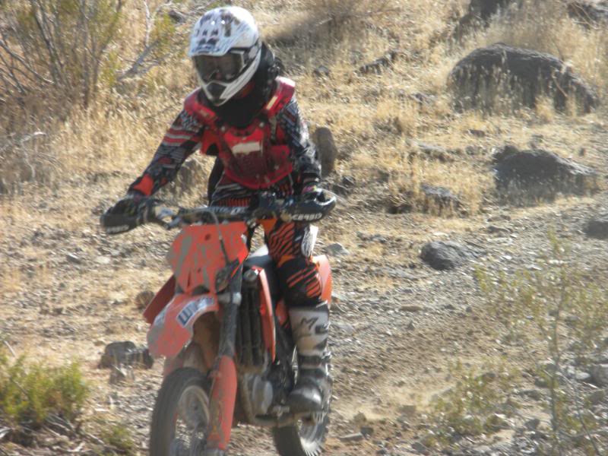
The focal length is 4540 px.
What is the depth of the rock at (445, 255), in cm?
2250.0
